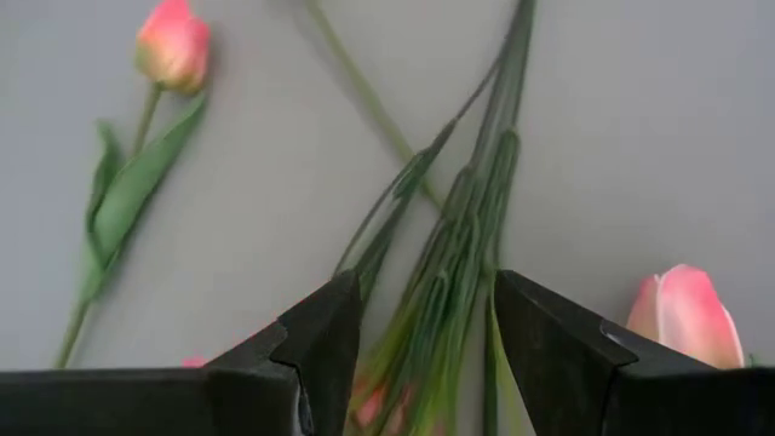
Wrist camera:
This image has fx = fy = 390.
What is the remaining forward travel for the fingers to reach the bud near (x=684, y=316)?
0.9 centimetres
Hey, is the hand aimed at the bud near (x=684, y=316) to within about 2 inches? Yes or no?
no
